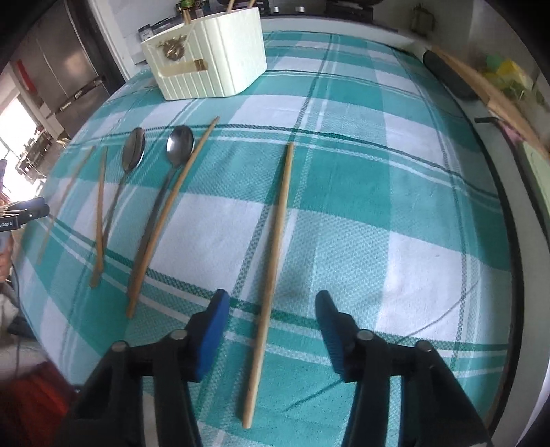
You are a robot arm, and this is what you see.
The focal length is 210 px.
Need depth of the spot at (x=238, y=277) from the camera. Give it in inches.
~6in
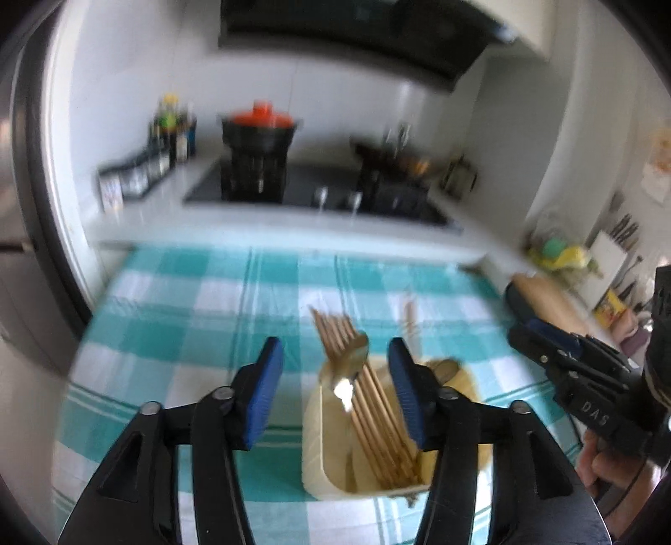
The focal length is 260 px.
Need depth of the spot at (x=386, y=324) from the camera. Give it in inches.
~17in
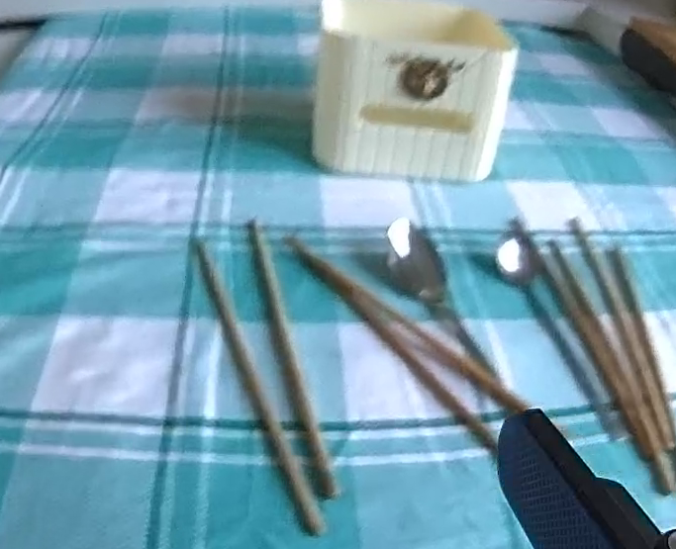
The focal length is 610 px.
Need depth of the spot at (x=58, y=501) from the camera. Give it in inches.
~10in
